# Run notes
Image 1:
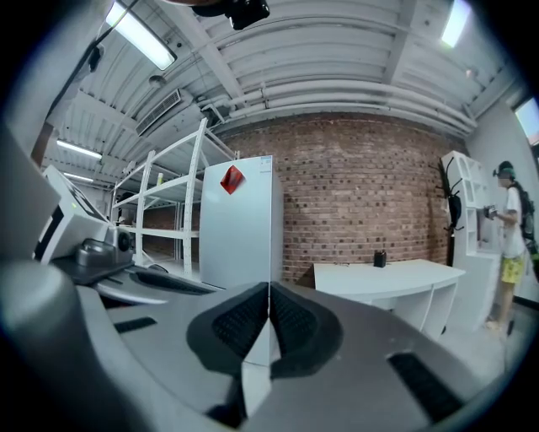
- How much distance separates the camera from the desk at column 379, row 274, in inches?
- Approximately 28.4 inches.
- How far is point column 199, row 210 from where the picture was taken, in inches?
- Approximately 61.4 inches.
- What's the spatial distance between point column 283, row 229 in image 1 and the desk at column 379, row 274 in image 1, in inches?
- Approximately 35.1 inches.
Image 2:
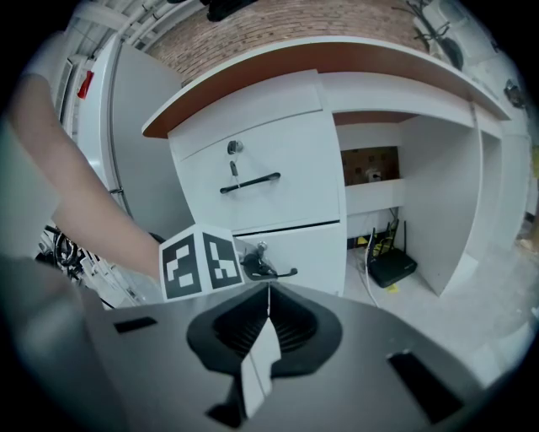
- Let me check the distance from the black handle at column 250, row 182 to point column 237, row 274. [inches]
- Approximately 5.3 inches.
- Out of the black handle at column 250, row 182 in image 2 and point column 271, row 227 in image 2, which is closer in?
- The black handle at column 250, row 182 in image 2.
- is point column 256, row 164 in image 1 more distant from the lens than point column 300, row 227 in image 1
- Nope.
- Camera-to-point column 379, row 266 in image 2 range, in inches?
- Approximately 19.9 inches.
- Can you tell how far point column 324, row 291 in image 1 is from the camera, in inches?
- Approximately 23.6 inches.
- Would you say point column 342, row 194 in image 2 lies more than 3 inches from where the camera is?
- Yep.
